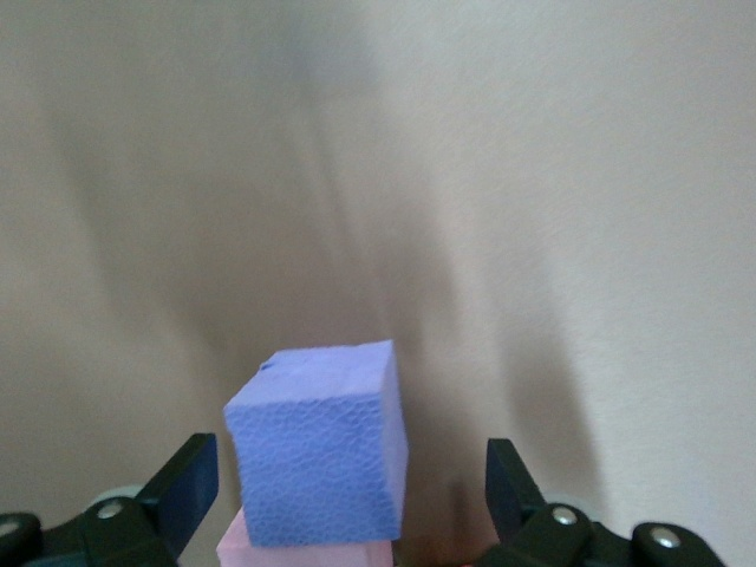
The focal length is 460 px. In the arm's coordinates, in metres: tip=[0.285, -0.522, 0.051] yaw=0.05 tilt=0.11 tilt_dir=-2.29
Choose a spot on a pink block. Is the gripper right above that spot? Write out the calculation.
Pink block: at (234, 549)
Spot straight below the gripper: (353, 461)
Gap right in the picture: about -0.048 m
Gap up in the picture: about -0.039 m
Picture right, in the arm's axes = (cos(yaw), sin(yaw)) = (cos(0.05), sin(0.05)) = (0.999, 0.050)
Picture up, in the arm's axes = (-sin(yaw), cos(yaw)) = (-0.050, 0.999)
Move = gap right * picture right + gap up * picture up = -0.048 * (0.999, 0.050) + (-0.039) * (-0.050, 0.999) = (-0.046, -0.041) m
Goal = tip + move = (0.285, -0.522) + (-0.046, -0.041) = (0.239, -0.563) m
Length of the move = sqrt((-0.046)^2 + (-0.041)^2) = 0.062 m
Lined up (within 0.02 m)? 0.062 >= 0.02, so no
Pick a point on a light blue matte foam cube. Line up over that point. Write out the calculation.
Light blue matte foam cube: at (315, 424)
Spot straight below the gripper: (353, 461)
Gap right in the picture: about -0.012 m
Gap up in the picture: about 0.015 m
Picture right, in the arm's axes = (cos(yaw), sin(yaw)) = (cos(0.05), sin(0.05)) = (0.999, 0.050)
Picture up, in the arm's axes = (-sin(yaw), cos(yaw)) = (-0.050, 0.999)
Move = gap right * picture right + gap up * picture up = -0.012 * (0.999, 0.050) + 0.015 * (-0.050, 0.999) = (-0.013, 0.014) m
Goal = tip + move = (0.285, -0.522) + (-0.013, 0.014) = (0.272, -0.508) m
Length of the move = sqrt((-0.013)^2 + 0.014^2) = 0.019 m
Lined up before the move (within 0.02 m)? 0.019 < 0.02, so yes
